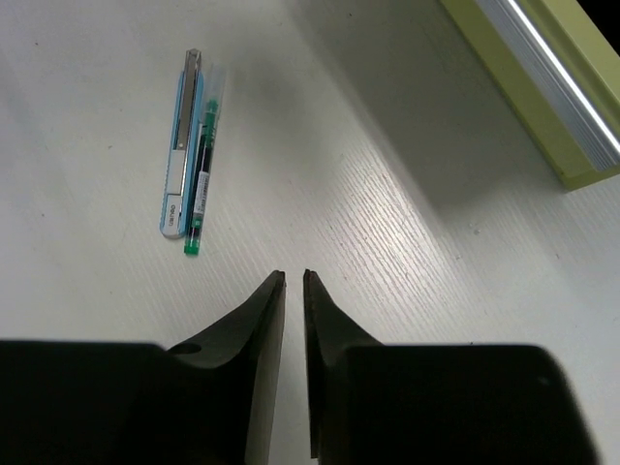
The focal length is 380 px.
Q: What's the camera's distance to the silver handle strip @ x=552, y=77? [centimeters] No need to be exact. Tell me briefly.
A: 14 cm from the camera.
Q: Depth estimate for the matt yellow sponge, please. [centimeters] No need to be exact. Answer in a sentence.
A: The camera can't see the matt yellow sponge from here.
Q: Point to the teal-green pen, then give the depth in centimeters.
A: x=201, y=165, 27 cm
Q: So how far away from us is the spot at x=164, y=17 in this picture? [centimeters] No need to be exact. Tell me briefly.
A: It's roughly 29 cm from the lens.
Q: How far into the scene is the spot at x=63, y=439, counting from the camera? [centimeters] No need to be exact. Tell me briefly.
A: Maybe 3 cm.
